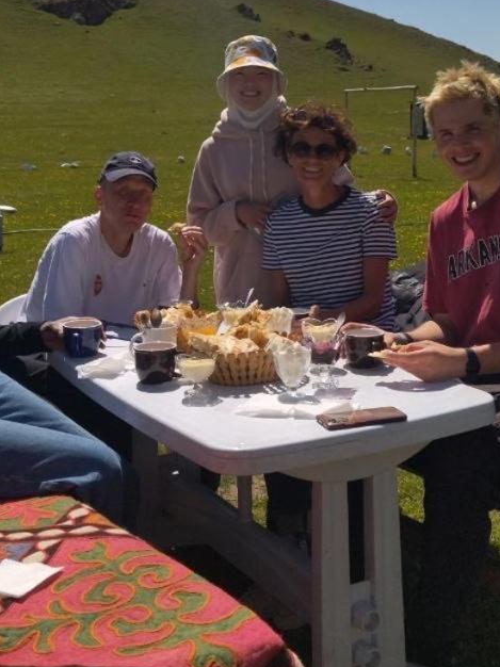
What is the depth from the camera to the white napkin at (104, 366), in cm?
320.9
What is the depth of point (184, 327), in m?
3.418
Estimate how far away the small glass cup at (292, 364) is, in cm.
286.9
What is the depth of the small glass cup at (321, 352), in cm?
321.9
